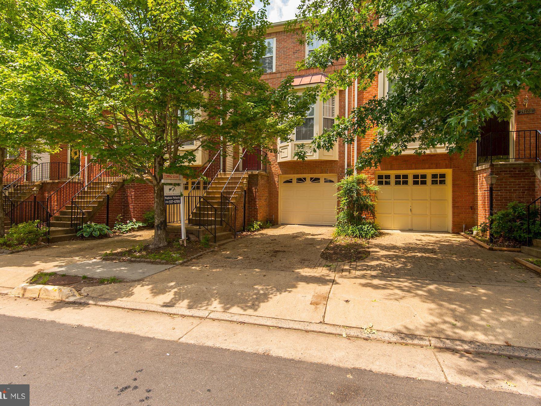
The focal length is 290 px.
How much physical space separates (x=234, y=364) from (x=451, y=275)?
4857 millimetres

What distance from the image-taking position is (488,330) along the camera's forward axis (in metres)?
3.66

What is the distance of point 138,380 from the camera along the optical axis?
2.78 meters

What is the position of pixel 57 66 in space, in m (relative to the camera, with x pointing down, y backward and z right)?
(-3.05, -6.41, -4.77)

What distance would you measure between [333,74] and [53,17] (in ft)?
23.1

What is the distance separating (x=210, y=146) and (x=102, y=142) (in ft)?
8.09

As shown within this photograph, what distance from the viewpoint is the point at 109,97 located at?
256 inches

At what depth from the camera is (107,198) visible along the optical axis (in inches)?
476

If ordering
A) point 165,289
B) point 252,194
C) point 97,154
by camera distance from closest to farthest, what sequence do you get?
point 165,289
point 97,154
point 252,194

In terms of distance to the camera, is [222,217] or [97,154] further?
[222,217]

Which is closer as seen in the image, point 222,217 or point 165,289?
point 165,289

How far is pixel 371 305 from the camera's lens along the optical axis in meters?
4.44

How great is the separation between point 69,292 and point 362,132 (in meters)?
7.58

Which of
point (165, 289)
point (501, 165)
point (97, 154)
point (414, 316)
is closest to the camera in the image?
point (414, 316)

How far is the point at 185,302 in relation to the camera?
4.83 meters

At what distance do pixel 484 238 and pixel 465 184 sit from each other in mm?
2538

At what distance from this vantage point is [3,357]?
315 cm

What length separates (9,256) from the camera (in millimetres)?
7833

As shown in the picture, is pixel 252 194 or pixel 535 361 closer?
pixel 535 361

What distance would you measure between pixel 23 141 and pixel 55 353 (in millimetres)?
5916

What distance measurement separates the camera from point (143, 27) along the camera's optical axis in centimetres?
658

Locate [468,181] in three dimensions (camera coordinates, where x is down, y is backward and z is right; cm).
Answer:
(-80, -1089, 744)

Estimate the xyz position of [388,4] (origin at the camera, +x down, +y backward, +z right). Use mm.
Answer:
(-4841, -7068, 2874)
